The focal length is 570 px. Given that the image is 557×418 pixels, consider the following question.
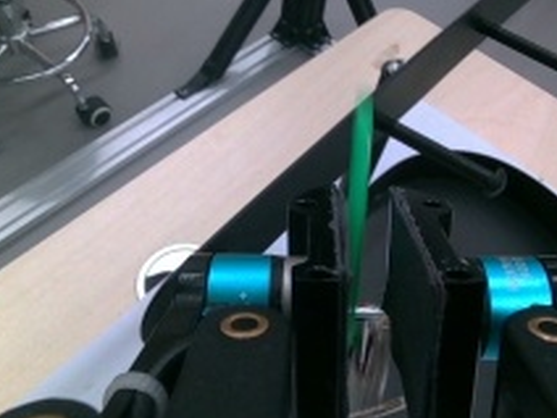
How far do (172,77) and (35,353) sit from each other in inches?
43.63

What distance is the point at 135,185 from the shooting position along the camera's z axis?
39.4 centimetres

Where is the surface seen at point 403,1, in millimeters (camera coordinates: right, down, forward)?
(362, -601, 1634)

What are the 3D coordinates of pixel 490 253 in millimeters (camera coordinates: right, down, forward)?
(137, 29, 362)

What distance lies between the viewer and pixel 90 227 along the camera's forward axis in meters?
0.37

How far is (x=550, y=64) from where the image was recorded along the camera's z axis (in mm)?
192

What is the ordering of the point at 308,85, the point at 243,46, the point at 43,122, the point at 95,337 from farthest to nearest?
the point at 243,46
the point at 43,122
the point at 308,85
the point at 95,337

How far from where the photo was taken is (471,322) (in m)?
0.07

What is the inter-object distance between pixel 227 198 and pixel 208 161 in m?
0.04

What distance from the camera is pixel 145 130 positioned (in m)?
1.25

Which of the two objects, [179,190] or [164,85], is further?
[164,85]

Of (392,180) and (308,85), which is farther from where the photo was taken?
(308,85)

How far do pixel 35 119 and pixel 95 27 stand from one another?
247 mm

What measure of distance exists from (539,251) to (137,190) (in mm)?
271

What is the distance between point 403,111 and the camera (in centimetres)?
17.8

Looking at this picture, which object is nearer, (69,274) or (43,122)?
(69,274)

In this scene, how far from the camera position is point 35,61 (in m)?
1.29

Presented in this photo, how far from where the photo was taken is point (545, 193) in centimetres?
36.1

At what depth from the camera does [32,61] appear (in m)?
1.29

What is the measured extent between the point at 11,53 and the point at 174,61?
1.150 ft

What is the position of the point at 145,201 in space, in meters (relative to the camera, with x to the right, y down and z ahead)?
(-0.088, -0.005, 0.386)

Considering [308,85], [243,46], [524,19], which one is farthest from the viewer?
[524,19]

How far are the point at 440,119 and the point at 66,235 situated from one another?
0.28 metres
